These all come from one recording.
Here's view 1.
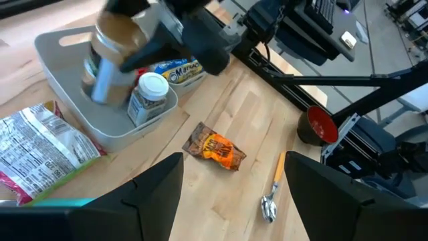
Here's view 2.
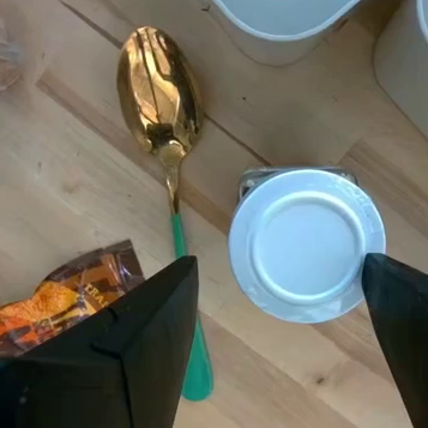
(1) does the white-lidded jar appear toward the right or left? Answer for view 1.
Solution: left
